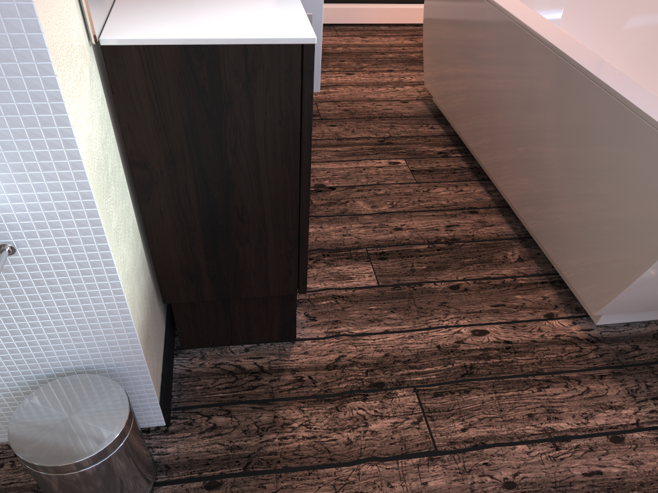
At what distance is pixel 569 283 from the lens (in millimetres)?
1828

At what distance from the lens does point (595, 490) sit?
1.33 m

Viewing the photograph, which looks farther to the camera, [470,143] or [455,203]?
[470,143]

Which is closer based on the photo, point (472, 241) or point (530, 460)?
point (530, 460)

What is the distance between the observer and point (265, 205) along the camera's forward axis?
49.3 inches

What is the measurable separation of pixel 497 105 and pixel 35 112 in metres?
1.69

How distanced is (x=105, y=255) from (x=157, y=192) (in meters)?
0.25

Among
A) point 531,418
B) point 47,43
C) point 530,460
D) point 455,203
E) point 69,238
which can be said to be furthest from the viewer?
point 455,203

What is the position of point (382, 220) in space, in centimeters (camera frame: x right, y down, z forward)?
(20, -18, 212)

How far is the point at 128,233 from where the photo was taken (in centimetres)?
113

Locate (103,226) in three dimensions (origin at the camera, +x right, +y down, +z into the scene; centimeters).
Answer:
(-37, -7, 93)

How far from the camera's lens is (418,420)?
1.45 meters

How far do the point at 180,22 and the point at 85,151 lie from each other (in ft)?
1.12

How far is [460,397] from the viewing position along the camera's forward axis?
1.52 m

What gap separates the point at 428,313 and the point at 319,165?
947mm

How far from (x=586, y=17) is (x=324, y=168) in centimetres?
144

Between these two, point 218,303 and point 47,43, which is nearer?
point 47,43

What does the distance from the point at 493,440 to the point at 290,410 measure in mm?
515

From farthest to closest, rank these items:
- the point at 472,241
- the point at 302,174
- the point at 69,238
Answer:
the point at 472,241 → the point at 302,174 → the point at 69,238

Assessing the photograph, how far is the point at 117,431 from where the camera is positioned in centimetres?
106

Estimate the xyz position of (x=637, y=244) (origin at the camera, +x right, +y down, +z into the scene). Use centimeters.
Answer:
(75, -6, 139)

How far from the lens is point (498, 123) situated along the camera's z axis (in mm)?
2079

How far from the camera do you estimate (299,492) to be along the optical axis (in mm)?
1302
